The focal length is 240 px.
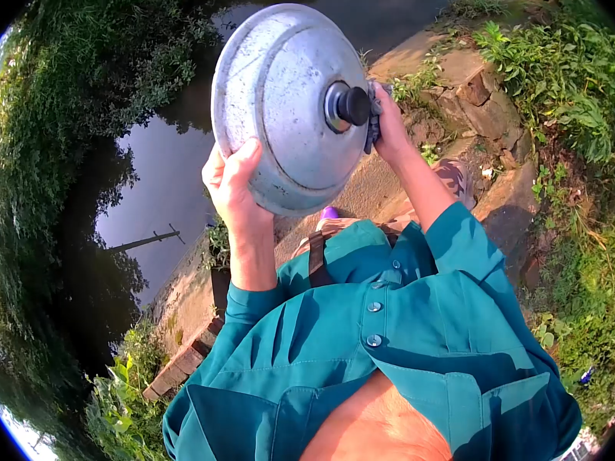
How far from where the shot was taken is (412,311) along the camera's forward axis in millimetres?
197

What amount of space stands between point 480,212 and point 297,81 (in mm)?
982

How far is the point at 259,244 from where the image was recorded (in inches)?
10.28

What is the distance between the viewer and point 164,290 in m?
1.66

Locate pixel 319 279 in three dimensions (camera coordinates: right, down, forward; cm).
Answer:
(1.7, 7.0, 33.8)

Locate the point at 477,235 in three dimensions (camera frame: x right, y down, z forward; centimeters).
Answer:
(21.8, 0.7, 24.6)

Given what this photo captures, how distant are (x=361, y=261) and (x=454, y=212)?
0.15 meters

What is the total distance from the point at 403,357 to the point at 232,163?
21.3 centimetres

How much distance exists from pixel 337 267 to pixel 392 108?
244mm

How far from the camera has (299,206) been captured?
0.887ft

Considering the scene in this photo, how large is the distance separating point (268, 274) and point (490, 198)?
1011 mm

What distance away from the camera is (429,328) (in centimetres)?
18.0

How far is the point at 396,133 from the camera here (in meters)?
0.30

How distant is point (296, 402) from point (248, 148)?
193mm

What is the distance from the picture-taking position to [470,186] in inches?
20.76

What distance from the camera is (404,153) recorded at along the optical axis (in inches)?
11.75

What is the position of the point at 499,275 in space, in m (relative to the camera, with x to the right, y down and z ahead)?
(0.234, 0.055, 0.214)

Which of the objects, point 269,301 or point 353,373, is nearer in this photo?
point 353,373

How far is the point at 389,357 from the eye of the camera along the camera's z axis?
0.16 meters
